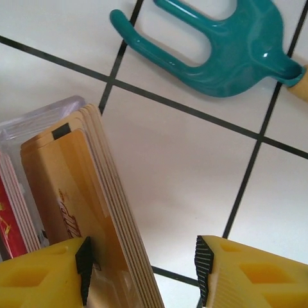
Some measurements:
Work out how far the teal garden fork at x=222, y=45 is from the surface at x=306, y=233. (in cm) 13.2 cm.
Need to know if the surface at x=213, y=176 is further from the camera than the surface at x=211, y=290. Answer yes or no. Yes.
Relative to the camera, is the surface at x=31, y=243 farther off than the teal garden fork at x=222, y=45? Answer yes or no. No.
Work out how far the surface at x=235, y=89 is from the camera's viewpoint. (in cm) 15.3 cm.
